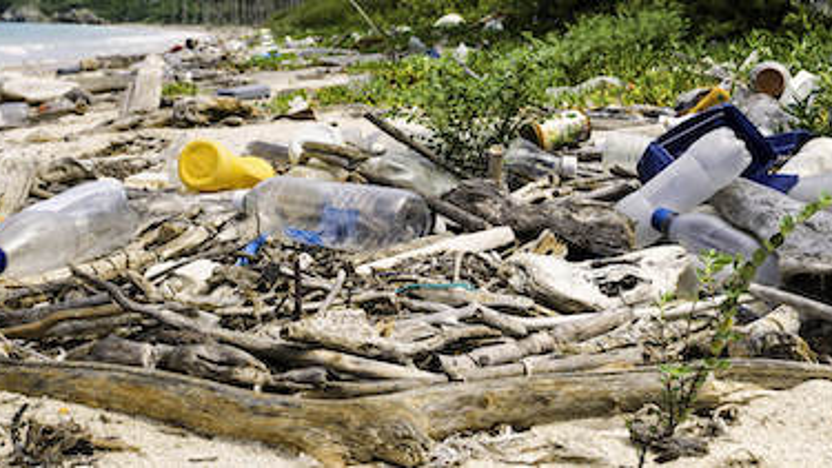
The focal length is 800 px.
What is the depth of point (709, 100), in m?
5.348
